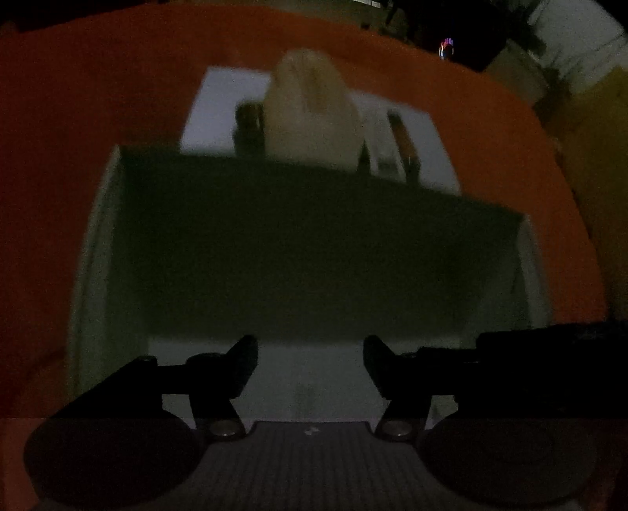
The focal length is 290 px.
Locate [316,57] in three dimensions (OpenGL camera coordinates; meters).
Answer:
(0.000, 0.225, -0.242)

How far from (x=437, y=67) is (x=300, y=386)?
2.585ft

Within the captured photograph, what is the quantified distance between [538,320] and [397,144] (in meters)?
0.25

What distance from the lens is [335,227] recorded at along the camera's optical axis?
24.4 cm

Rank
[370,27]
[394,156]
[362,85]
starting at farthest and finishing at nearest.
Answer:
[370,27], [362,85], [394,156]

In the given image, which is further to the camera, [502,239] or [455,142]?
[455,142]

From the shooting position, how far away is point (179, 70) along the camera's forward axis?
338mm

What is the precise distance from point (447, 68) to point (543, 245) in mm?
537

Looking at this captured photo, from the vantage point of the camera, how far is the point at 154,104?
0.998 feet

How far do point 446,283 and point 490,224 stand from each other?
104mm

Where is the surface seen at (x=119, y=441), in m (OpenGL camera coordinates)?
(-0.044, -0.038, -0.046)

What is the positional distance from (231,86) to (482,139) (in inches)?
19.40

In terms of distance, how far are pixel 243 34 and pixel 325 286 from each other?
520mm

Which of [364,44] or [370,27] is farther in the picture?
[370,27]

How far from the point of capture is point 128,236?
0.560 ft

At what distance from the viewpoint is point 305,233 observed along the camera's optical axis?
251 millimetres

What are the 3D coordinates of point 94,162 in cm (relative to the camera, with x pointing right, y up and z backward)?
(-26.8, 13.5, -25.5)

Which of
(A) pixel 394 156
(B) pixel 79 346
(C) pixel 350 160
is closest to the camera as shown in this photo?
(B) pixel 79 346

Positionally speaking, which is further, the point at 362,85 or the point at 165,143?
the point at 362,85

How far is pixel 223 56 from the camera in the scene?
375mm

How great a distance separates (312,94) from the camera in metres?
0.24

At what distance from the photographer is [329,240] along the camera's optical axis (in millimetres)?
263

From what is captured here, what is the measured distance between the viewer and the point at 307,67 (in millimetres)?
243
